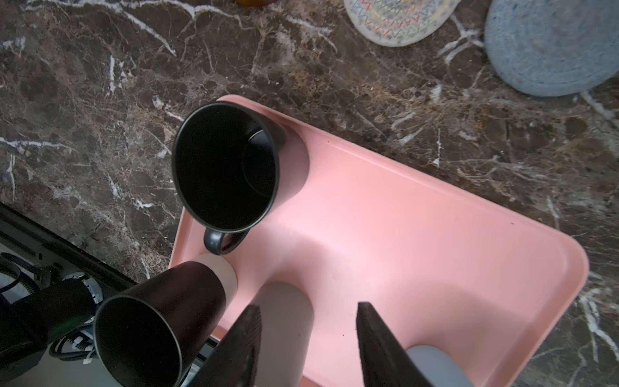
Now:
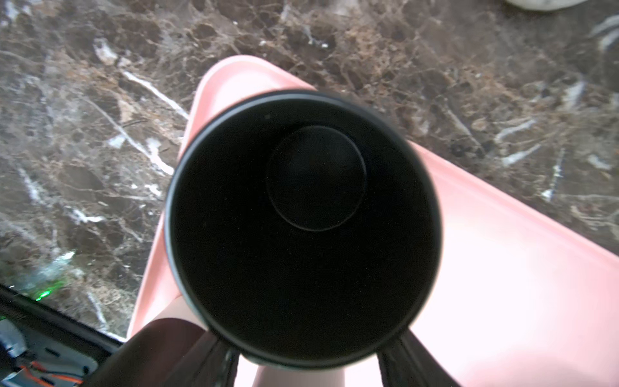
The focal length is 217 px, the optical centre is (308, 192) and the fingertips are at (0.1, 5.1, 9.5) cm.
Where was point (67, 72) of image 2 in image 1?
[137, 116]
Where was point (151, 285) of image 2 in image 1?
[179, 247]
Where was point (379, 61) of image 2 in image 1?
[310, 88]
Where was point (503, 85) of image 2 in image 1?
[388, 92]
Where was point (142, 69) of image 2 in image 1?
[177, 109]
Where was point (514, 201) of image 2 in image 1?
[411, 168]
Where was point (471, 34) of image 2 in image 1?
[363, 65]
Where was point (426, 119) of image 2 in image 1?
[344, 119]
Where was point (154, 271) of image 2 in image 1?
[181, 236]
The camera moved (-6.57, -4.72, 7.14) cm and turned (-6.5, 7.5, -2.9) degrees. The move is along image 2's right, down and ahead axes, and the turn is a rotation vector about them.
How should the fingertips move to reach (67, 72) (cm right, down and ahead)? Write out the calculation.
In image 1: (137, 116)
Lens distortion: small, but non-square pixels can throw off triangulation
Depth by eye: about 15.4 cm
Right of the camera: about -17.1 cm
Down from the camera: about -7.9 cm
Offset = (right, down, depth) - fingertips = (-17.1, -7.9, 15.4) - (0.1, 5.1, 9.5) = (-17.2, -13.0, 5.9) cm
If I closed now, would that point be between the fingertips? no
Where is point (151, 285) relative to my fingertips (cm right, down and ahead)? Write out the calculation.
In image 1: (179, 247)
Lens distortion: small
Corrected for the turn = (179, 247) rotated by (6.5, -7.5, 2.9) degrees = (138, 218)
Disparity in y = 218 - 285 = -67 px
Pixels from centre = 218 - 192 = 26 px
Depth = (focal length * move down - pixels from centre * move ahead) / disparity = (217 * (-4.72) - 26 * 7.14) / (-67) = (-1024.24 - 185.64) / (-67) = -1209.88 / (-67) = 18.1 cm
Right of the camera: about -13.2 cm
Down from the camera: about 7.3 cm
Offset = (right, down, depth) - fingertips = (-13.2, 7.3, 18.1) - (0.1, 5.1, 9.5) = (-13.3, 2.2, 8.6) cm
If I closed now, would that point be between the fingertips? no
